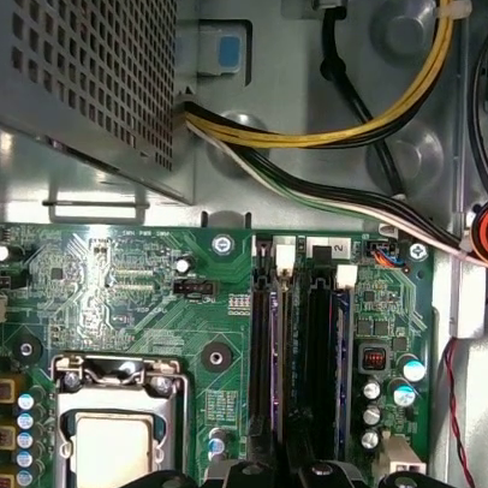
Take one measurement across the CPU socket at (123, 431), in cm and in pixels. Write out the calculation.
Actual size ≈ 5.1 cm
Edges: (55, 433), (188, 431)
Apparent size = √((188 − 55)² + (433 − 431)²) = 133 px
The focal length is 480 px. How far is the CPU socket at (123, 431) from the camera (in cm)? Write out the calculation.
Distance from the camera = focal length × actual size / apparent size = 480 × 5.1 / 133 = 18.4 cm
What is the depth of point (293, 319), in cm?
16.7
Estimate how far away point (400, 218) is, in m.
0.171
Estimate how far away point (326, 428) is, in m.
0.163
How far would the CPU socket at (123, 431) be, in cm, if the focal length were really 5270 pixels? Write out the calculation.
Distance from the camera = focal length × actual size / apparent size = 5270 × 5.1 / 133 = 202.1 cm
